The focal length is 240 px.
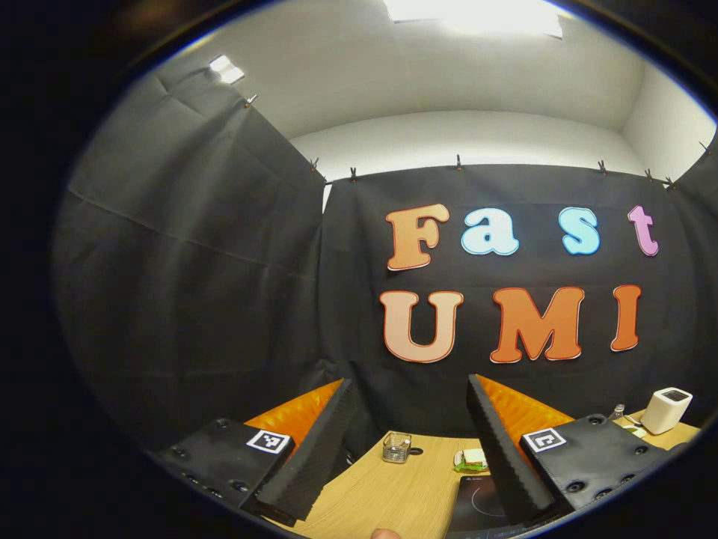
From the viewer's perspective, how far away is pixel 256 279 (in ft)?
2.490

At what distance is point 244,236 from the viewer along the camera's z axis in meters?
0.725

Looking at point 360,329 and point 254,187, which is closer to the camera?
point 254,187

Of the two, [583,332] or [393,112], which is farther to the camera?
[393,112]

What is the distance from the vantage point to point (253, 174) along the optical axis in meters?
0.747

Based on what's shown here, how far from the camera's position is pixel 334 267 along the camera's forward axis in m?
1.108

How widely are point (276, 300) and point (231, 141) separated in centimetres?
66.8

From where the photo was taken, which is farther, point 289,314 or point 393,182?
point 393,182

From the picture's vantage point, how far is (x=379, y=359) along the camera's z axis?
37.27 inches

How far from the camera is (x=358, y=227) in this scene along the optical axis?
3.743 ft

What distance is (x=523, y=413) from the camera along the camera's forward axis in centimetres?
7.4

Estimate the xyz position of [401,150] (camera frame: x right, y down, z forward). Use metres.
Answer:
(0.360, -1.339, 2.065)

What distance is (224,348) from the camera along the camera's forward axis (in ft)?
1.930

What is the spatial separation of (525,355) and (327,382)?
2.769 feet

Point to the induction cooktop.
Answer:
(479, 503)

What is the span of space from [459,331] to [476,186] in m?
0.712

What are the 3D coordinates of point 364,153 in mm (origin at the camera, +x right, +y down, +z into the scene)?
(4, -1393, 2266)

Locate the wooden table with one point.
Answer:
[383, 494]

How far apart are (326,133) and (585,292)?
3274 millimetres
